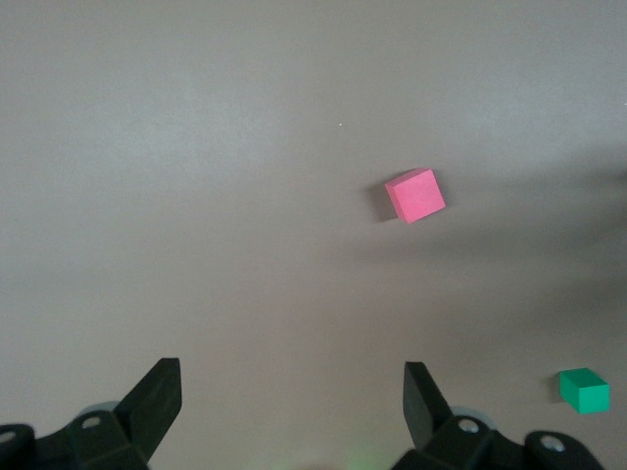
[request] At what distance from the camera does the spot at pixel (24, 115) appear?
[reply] I'd say 0.564m.
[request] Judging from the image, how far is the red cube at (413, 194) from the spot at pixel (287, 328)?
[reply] roughly 0.303m
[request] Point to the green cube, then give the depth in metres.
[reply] (585, 391), 0.616m
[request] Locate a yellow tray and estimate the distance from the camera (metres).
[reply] I can't find the yellow tray in this picture.
